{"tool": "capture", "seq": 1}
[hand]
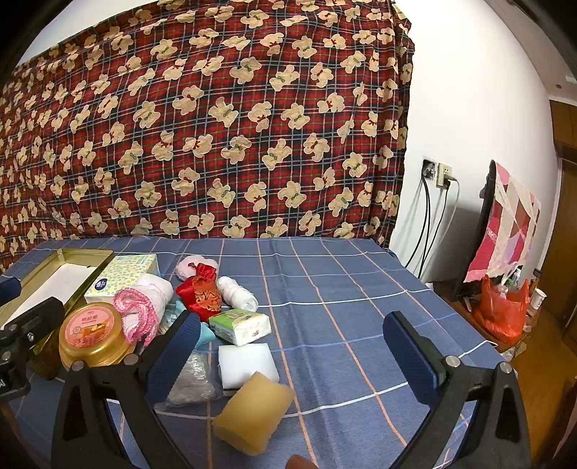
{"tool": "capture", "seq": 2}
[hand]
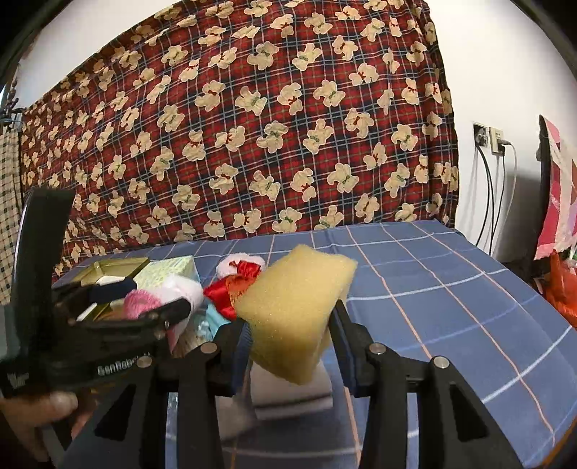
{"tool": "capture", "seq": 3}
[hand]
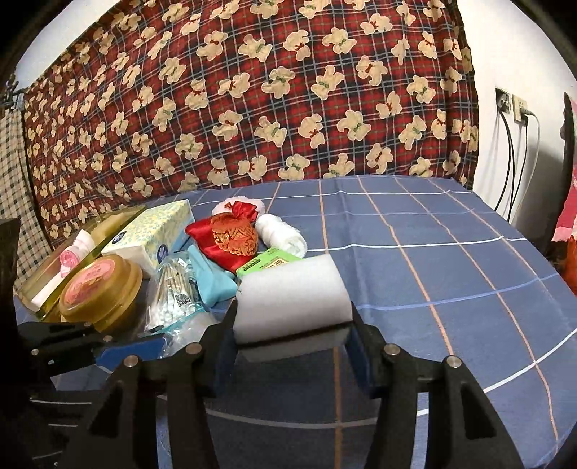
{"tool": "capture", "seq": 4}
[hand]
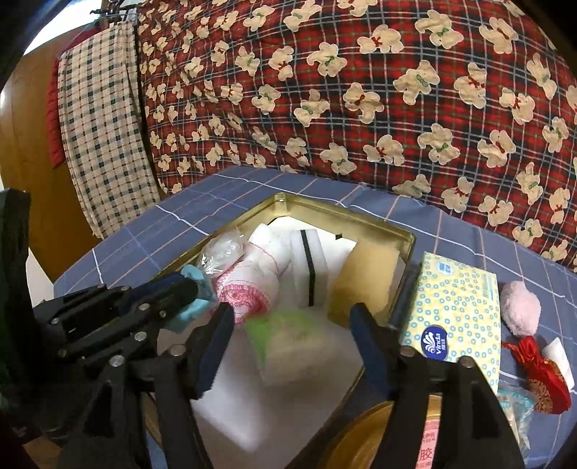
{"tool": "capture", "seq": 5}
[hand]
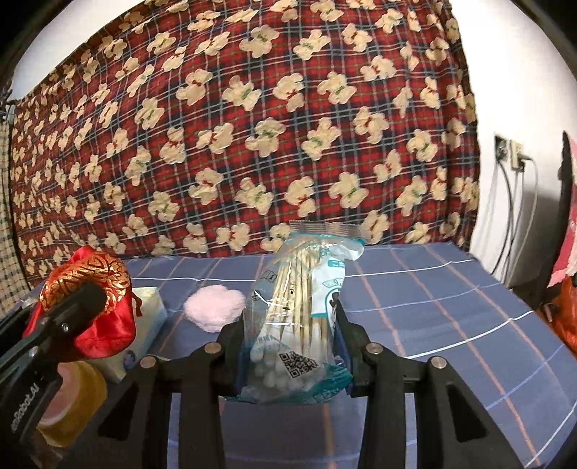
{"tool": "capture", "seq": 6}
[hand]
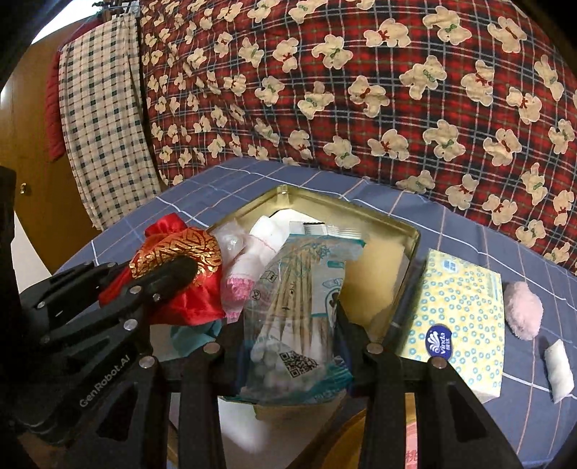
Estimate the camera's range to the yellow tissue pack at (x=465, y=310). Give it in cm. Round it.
13cm or so.
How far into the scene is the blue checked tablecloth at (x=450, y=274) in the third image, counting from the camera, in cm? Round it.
About 19cm.
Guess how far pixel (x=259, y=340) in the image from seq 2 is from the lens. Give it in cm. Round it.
That's 10cm.
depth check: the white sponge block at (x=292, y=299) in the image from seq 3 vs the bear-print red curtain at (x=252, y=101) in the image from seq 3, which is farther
The bear-print red curtain, by depth.
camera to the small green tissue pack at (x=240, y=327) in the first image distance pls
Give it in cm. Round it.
It's 23cm away.
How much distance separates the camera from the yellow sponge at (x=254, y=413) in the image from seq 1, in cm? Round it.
The yellow sponge at (x=254, y=413) in the image from seq 1 sits about 13cm away.
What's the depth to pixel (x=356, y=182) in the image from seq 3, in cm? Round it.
Depth: 44cm.
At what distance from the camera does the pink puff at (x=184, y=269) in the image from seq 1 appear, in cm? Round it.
Maybe 36cm.
